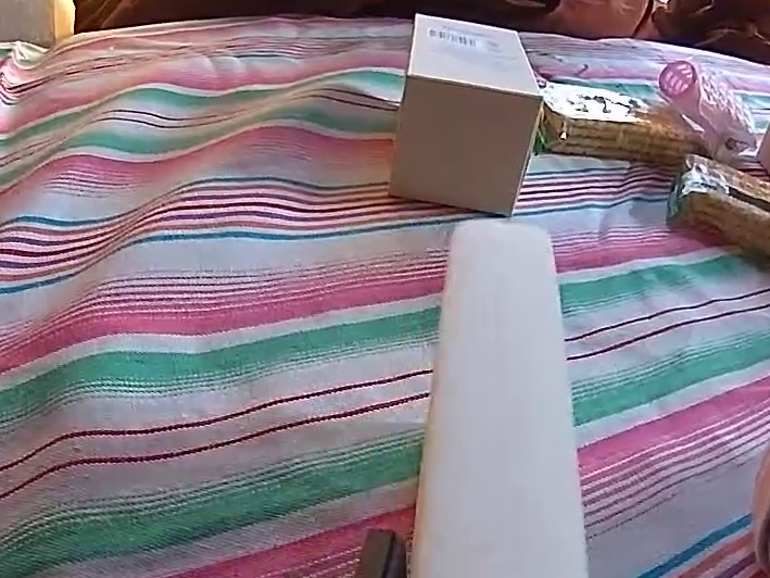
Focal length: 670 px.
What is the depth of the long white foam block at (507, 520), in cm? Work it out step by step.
True span: about 2.2 cm
Endpoints: (416, 512), (585, 528)
Apparent span = sqrt((585 - 416)^2 + (528 - 512)^2) = 170 px
Distance = focal length * true span / apparent span = 670 * 2.2 / 170 = 8.7 cm
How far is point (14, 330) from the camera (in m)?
0.160
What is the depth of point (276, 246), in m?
0.211
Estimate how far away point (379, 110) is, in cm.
30.8
